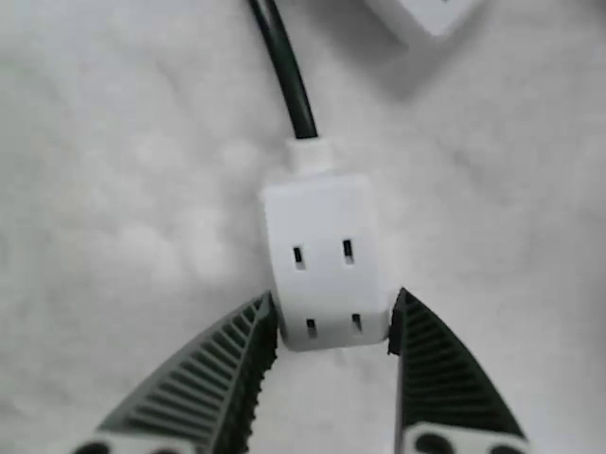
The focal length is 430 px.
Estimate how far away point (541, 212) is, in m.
0.112
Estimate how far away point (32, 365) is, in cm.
13.2
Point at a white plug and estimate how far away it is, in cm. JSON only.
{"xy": [320, 217], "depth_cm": 10.6}
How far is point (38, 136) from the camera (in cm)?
9.6
